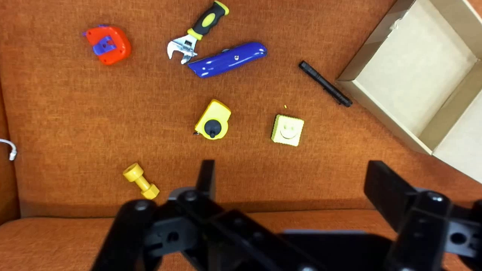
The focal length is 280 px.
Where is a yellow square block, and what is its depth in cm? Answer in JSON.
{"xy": [287, 130], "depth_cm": 51.2}
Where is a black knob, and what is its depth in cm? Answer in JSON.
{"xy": [212, 128], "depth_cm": 47.2}
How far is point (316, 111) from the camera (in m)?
0.54
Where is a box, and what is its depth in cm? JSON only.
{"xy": [417, 67], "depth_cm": 55.2}
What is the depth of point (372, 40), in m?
0.51
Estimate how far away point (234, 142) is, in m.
0.52
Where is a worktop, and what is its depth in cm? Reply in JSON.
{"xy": [75, 124], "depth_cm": 46.0}
